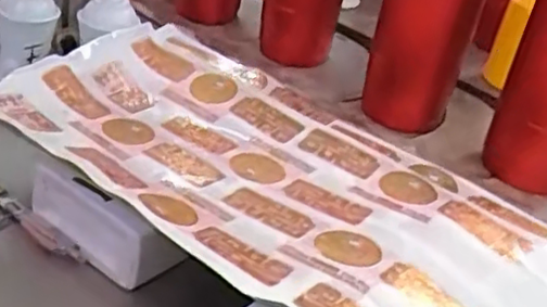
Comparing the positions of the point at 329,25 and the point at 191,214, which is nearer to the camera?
the point at 191,214

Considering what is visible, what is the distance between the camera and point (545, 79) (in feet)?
1.93

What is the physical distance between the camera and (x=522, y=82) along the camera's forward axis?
600mm

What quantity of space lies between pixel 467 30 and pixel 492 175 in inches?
5.02

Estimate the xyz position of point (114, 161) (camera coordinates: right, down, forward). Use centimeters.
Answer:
(-11.2, 0.5, 49.1)

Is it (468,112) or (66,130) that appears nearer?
(66,130)

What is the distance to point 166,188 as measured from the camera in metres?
0.47

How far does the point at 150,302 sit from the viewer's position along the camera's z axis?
0.46 meters

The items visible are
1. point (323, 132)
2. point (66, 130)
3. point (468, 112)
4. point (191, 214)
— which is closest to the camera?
point (191, 214)

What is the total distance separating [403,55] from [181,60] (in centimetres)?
19.8

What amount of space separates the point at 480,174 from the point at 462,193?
0.393ft

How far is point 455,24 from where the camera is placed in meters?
0.63

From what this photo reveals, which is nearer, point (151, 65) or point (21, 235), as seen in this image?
point (21, 235)

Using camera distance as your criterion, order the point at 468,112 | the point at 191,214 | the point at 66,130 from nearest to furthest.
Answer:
the point at 191,214 → the point at 66,130 → the point at 468,112

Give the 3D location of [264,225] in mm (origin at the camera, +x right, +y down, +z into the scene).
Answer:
(-6, 46, 455)

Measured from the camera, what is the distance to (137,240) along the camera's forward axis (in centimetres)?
43.8

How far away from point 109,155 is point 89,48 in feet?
0.44

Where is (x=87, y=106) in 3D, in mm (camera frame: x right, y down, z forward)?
(-145, -36, 542)

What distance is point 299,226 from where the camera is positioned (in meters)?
0.46

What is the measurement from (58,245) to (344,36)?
0.45 meters

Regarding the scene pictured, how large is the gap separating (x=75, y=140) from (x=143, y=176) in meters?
0.06

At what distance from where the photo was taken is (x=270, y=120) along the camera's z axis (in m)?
0.57

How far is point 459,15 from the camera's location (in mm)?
628
